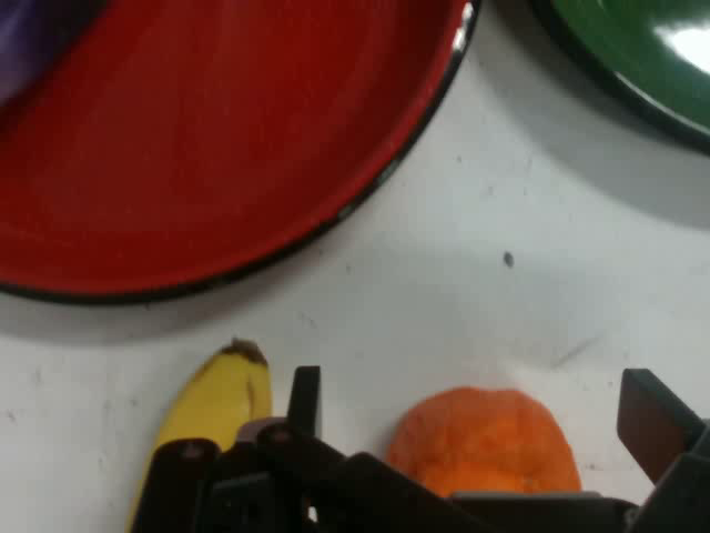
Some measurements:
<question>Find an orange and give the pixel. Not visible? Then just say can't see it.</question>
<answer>(x=485, y=441)</answer>
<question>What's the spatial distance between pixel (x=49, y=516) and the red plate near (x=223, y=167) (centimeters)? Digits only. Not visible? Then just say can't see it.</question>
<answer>13.3</answer>
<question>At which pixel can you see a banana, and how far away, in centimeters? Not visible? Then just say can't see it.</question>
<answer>(x=216, y=405), 20.1 centimeters</answer>
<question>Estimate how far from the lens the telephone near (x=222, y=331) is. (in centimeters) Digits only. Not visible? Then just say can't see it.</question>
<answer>can't see it</answer>
